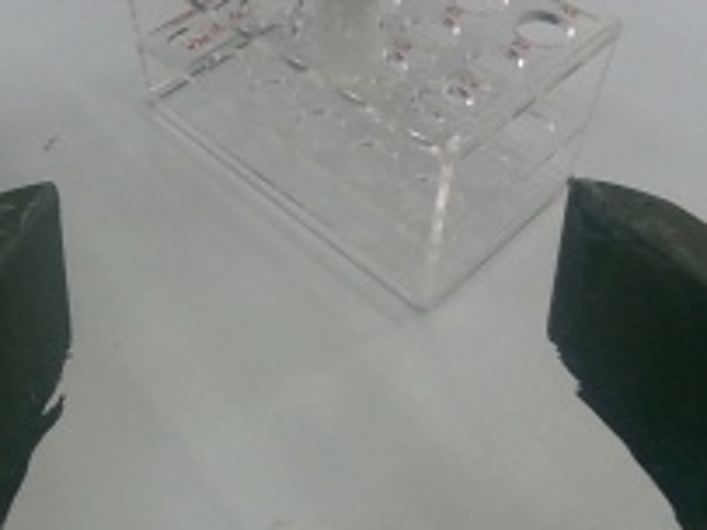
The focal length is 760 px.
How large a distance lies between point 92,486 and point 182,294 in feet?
0.23

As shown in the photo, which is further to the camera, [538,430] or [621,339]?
[538,430]

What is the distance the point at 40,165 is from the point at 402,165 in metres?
0.15

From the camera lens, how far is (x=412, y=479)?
0.22 m

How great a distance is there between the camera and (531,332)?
25.3cm

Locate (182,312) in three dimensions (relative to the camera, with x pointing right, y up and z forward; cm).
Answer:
(-5.8, -1.6, 25.1)

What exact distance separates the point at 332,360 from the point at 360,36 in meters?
0.10

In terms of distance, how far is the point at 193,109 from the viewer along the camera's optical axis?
1.017ft

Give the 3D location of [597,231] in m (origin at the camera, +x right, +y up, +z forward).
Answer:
(0.029, 0.004, 0.097)

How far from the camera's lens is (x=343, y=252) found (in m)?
0.27

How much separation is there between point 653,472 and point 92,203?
9.27 inches

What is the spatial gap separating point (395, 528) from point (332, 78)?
0.13m

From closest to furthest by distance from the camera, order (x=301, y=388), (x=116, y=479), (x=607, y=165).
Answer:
(x=116, y=479)
(x=301, y=388)
(x=607, y=165)

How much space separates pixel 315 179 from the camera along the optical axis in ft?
0.91

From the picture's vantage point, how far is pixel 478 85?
0.22 metres

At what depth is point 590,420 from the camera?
9.24 inches

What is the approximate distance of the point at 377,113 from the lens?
217 millimetres

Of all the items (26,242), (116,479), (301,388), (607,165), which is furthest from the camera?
(607,165)

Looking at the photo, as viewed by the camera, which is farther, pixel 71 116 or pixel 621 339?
pixel 71 116

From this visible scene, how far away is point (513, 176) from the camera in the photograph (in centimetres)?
28.0

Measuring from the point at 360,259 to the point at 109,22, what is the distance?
186 mm

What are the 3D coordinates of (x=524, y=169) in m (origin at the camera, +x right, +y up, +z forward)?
(0.060, 0.035, 0.283)
